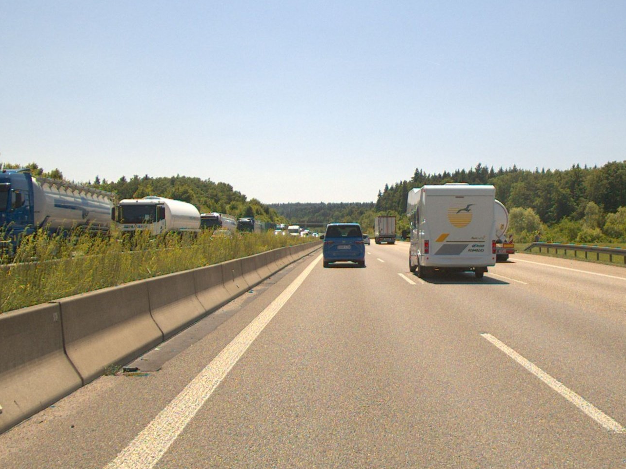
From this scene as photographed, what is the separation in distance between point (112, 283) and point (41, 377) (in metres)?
3.13

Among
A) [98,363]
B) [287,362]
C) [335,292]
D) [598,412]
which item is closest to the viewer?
[598,412]

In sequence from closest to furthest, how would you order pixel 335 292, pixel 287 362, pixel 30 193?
pixel 287 362 → pixel 335 292 → pixel 30 193

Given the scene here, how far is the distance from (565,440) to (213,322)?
8.76 metres

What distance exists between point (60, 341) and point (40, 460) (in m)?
2.44

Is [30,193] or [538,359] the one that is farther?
[30,193]

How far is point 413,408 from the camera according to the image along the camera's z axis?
671 cm

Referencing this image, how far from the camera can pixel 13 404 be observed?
20.9ft

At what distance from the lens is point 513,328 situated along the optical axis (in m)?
12.3

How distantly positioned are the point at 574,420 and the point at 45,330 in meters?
4.71

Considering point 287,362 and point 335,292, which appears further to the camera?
point 335,292

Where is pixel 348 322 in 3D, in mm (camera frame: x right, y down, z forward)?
(596, 1419, 13305)

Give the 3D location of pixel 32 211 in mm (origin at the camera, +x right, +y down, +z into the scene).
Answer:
(-12561, -971, 36103)

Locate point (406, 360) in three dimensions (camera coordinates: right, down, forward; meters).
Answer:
(1.11, 1.42, 9.30)

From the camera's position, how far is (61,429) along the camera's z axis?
6.20m

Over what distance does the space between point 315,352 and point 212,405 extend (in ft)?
10.2

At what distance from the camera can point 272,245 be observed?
34790 mm

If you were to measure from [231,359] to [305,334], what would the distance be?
235cm

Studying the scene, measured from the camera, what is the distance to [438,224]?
23.7 meters

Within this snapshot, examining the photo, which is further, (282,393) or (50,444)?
(282,393)

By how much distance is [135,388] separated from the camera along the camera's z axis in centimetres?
777

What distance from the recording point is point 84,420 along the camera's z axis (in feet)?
21.2

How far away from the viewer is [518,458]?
5.29m
